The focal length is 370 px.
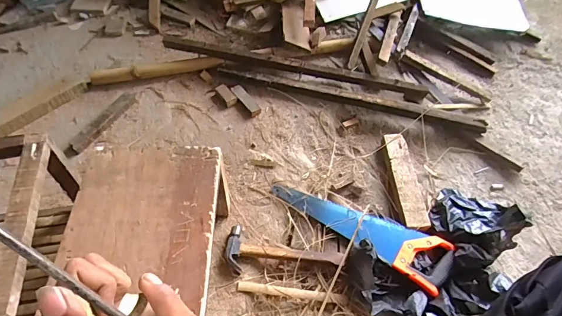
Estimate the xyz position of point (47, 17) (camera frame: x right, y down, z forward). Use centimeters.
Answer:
(-76.5, -46.0, 121.3)

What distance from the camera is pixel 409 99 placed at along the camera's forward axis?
3.518 feet

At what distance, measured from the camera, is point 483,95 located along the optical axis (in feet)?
3.60

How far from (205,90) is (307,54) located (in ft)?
1.03

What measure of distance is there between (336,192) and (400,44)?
1.691ft

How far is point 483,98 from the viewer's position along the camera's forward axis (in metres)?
1.10

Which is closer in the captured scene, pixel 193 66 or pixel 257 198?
pixel 257 198

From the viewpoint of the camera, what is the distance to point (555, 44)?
127.4 cm

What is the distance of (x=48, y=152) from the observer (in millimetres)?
604

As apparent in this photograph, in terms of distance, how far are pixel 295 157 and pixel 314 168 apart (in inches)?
2.17

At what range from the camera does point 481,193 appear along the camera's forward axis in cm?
93.0

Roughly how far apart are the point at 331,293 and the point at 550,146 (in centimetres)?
75.8

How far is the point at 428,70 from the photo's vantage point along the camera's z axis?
110.0 centimetres

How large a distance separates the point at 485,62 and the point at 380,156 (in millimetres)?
560

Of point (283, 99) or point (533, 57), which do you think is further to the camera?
point (533, 57)

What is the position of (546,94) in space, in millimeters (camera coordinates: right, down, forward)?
(806, -192, 1143)

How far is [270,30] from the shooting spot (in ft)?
3.78

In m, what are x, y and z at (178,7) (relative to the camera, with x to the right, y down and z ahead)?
(-0.343, -0.502, 1.241)

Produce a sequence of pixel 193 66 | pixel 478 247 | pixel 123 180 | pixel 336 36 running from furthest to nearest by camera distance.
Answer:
pixel 336 36 → pixel 193 66 → pixel 478 247 → pixel 123 180

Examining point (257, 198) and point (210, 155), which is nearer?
point (210, 155)

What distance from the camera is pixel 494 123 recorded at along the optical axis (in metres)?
1.07

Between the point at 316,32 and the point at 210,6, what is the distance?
0.40m

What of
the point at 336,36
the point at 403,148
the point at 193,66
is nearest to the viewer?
the point at 403,148
